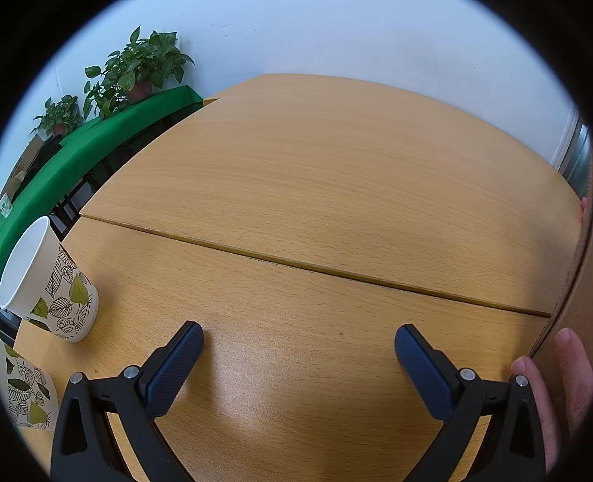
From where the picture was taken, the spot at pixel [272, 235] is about seven inches away.
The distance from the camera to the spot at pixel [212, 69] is twenty-seven inches.
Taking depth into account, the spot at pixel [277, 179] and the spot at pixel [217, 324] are six inches apart.
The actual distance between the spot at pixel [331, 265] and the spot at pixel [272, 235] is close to two inches.
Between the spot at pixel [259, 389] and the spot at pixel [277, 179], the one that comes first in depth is the spot at pixel [259, 389].
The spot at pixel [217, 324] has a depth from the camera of five inches.
